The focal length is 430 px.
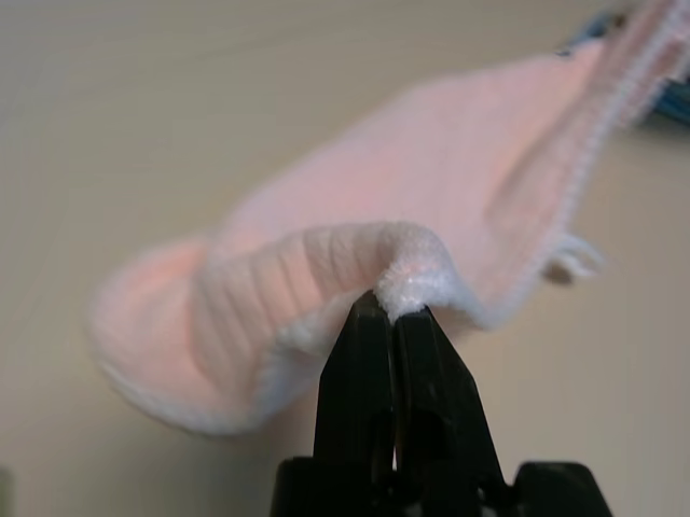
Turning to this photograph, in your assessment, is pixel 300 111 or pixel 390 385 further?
pixel 300 111

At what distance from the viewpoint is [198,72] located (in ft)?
1.188

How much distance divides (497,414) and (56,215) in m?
0.267

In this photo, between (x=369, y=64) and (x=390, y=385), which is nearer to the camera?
(x=390, y=385)

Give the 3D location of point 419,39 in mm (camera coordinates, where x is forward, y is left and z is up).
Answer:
(457, -82, 242)

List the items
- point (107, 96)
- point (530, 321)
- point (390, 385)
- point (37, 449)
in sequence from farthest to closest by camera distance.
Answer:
point (107, 96) > point (530, 321) > point (37, 449) > point (390, 385)

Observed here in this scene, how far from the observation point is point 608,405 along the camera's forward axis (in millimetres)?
217

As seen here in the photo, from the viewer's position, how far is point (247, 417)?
0.186 meters

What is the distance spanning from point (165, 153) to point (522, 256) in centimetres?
24.0

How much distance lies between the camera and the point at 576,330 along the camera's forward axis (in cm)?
24.3

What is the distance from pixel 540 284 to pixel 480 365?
72mm

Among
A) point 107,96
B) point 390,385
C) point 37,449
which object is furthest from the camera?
point 107,96

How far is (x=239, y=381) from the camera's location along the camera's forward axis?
181 millimetres

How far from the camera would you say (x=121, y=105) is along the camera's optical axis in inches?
12.64

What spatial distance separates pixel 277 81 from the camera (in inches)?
14.52

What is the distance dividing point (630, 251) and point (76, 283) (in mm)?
344

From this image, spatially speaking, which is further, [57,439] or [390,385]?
[57,439]

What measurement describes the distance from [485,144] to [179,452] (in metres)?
0.241

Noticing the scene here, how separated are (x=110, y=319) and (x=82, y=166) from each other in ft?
0.404

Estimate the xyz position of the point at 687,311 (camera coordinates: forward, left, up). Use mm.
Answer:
(263, -214, -31)

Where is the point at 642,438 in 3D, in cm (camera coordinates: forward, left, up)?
(20.9, -14.7, -8.7)

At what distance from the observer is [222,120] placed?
1.068ft

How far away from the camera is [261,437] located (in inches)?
7.31
